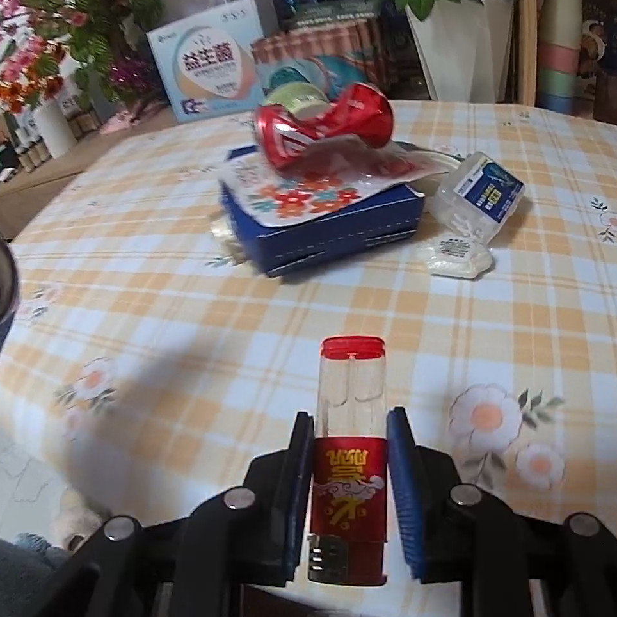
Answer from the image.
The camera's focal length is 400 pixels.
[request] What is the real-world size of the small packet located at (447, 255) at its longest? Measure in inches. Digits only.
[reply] 2.0
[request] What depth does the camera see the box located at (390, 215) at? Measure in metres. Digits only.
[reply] 0.262
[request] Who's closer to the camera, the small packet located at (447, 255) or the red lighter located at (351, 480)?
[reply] red lighter
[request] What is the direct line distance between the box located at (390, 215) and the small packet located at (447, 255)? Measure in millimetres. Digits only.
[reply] 48
